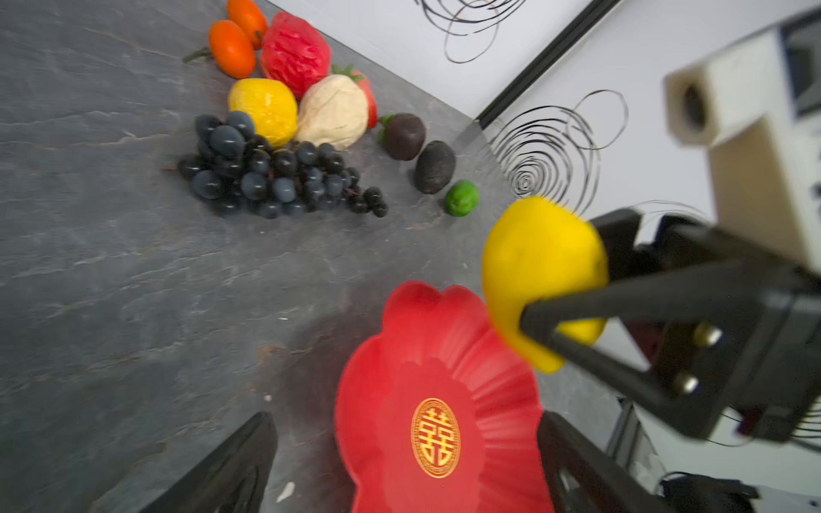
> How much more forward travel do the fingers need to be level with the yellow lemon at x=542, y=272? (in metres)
0.058
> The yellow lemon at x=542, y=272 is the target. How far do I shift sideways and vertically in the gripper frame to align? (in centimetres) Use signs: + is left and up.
-6.5, 2.1
